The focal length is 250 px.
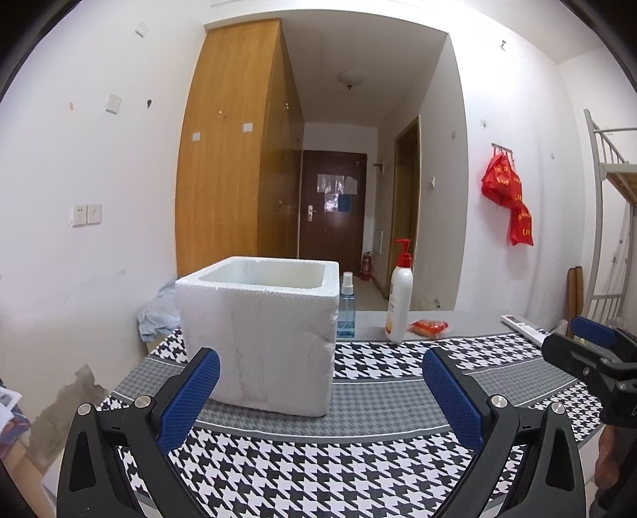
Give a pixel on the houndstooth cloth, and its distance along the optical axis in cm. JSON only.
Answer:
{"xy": [338, 458], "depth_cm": 20.5}

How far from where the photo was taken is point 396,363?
38.7 cm

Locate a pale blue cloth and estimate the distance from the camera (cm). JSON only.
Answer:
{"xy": [157, 318], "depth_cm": 102.1}

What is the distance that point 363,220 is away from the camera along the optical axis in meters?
3.86

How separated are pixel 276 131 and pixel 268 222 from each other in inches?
28.63

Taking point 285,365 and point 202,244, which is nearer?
point 285,365

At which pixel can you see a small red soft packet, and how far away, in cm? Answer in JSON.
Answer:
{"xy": [430, 327], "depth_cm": 47.7}

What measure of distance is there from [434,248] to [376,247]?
6.267ft

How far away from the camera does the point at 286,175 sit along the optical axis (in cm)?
234.9

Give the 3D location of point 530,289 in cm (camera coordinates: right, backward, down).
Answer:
(161.1, -137.0, 9.1)

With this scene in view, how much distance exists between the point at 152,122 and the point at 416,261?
7.481ft

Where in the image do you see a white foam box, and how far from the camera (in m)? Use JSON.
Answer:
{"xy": [258, 334], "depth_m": 0.239}

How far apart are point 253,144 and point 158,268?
0.94 m

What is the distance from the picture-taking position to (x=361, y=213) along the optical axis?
3.83 m

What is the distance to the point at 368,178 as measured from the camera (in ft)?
12.10

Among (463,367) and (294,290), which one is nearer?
(294,290)

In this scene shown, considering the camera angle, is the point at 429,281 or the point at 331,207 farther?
the point at 331,207

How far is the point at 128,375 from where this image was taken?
0.28m

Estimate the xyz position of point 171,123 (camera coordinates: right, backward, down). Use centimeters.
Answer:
(-93.5, -110.2, -96.5)

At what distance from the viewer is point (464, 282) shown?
1.37m

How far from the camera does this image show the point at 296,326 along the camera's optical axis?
234 mm
